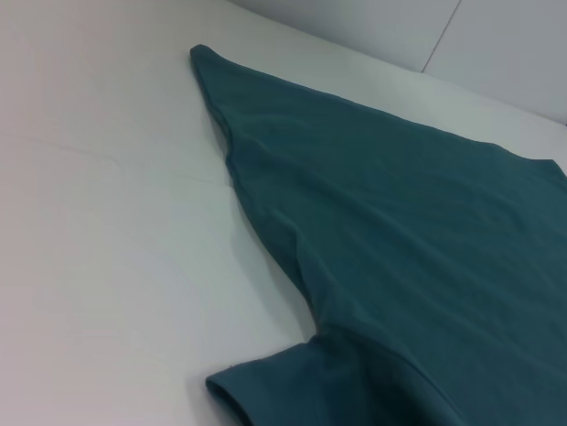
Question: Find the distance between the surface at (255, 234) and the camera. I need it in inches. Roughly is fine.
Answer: The camera is 14 inches from the surface at (255, 234).

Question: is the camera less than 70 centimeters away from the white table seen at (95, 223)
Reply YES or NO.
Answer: YES

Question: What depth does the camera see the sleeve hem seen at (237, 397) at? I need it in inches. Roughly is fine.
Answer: Looks like 9 inches.

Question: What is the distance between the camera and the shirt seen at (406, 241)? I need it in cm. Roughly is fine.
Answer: Its depth is about 43 centimeters.

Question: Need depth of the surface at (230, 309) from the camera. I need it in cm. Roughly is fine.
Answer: Looks like 29 centimeters.

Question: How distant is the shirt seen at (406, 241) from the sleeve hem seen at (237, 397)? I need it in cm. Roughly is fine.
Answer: Estimated: 23 centimeters.

